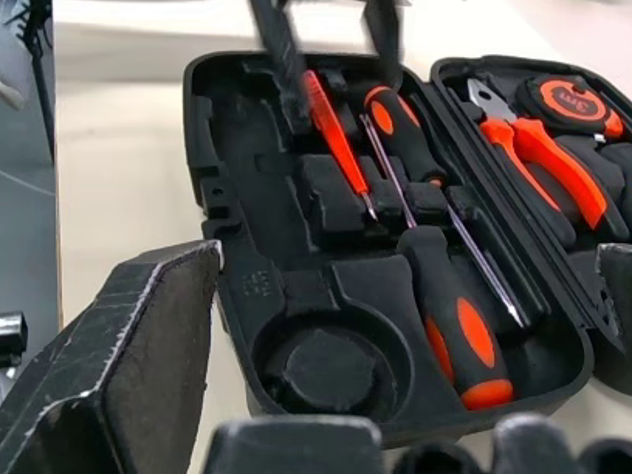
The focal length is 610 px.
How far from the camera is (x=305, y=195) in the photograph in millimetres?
297

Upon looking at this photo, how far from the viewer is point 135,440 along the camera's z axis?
6.4 cm

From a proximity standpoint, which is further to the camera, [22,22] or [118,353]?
[22,22]

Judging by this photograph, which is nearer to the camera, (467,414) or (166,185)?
(467,414)

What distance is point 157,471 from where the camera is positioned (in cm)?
6.9

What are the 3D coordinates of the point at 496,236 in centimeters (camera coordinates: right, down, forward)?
(8.7, 0.0, 28.6)

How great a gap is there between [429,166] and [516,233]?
0.200ft

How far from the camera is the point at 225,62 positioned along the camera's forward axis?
1.148 ft

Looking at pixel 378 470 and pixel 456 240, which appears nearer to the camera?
pixel 378 470

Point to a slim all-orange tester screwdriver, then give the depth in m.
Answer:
(338, 143), 0.318 m

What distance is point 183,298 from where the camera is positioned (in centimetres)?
8.4

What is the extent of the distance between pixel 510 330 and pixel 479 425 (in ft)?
0.17

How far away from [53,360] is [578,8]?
26.54 inches

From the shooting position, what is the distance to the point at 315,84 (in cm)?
34.4

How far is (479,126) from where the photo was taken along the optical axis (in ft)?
1.14

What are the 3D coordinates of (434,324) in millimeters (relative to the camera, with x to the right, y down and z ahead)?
(49, 36, 246)

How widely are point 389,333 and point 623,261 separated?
15.6cm

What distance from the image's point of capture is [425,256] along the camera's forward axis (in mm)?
271
